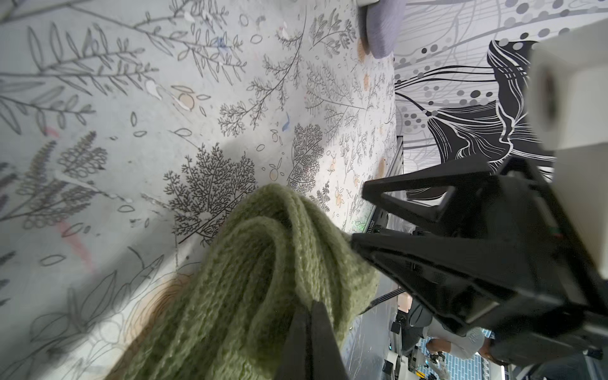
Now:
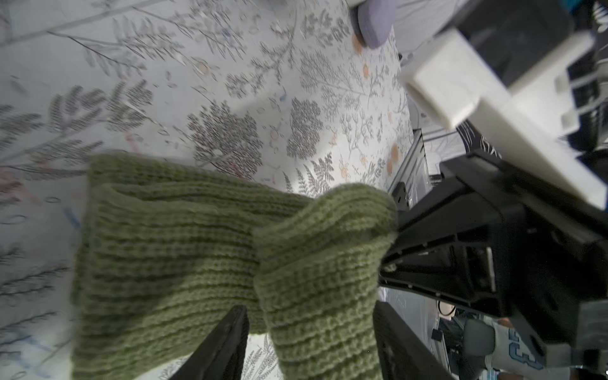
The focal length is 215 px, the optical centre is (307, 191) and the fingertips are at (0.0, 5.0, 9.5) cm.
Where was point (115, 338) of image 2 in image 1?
out of view
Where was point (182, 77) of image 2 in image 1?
[156, 118]
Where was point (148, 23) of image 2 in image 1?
[98, 33]
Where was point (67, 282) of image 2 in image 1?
out of view
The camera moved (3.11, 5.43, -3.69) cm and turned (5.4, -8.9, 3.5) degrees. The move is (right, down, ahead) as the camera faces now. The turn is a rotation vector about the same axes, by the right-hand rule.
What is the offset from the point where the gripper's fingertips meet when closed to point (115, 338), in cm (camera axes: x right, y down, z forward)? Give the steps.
In image 1: out of view, so can't triangulate
Depth by eye ≈ 9.9 cm
Right of the camera ≈ -8.9 cm
Down from the camera ≈ 6.4 cm
From the fingertips = (right, down, depth) - fingertips = (-8.9, 6.4, 9.9) - (0.0, 5.0, 9.5) = (-8.9, 1.4, 0.4) cm
Between the fingers? no
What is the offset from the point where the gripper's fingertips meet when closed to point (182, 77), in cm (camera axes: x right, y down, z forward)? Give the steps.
In image 1: (156, 118)
Lens distortion: small
Without the rotation = (156, 118) rotated by (-5.4, 8.9, -3.5) degrees = (201, 153)
Parallax in y = 153 - 77 = 76 px
Pixels from centre = 153 - 191 = -38 px
Depth = (focal length * move down - pixels from centre * move ahead) / parallax = (215 * 5.43 - (-38) * (-3.69)) / 76 = (1167.45 - 140.22) / 76 = 1027.23 / 76 = 13.5 cm
Right of the camera ≈ -7.8 cm
Down from the camera ≈ -6.8 cm
From the fingertips = (right, down, depth) - fingertips = (-7.8, -6.8, 13.5) - (0.0, 5.0, 9.5) = (-7.8, -11.8, 4.0) cm
Between the fingers? no
